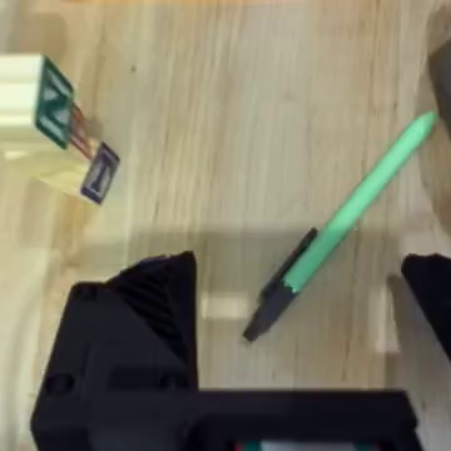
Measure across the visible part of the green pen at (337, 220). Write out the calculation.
True span: about 14.3 cm
Edges: (244, 335), (426, 113)
Span in pixels = sqrt((426 - 244)^2 + (335 - 113)^2) = 287 px
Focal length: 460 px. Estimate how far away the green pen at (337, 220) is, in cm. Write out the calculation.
Distance from the camera = focal length * true span / span in pixels = 460 * 14.3 / 287 = 22.9 cm
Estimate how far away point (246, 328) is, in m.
0.224
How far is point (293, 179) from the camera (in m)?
0.240
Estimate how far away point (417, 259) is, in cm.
19.5
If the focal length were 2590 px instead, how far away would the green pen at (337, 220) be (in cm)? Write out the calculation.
Distance from the camera = focal length * true span / span in pixels = 2590 * 14.3 / 287 = 129.0 cm
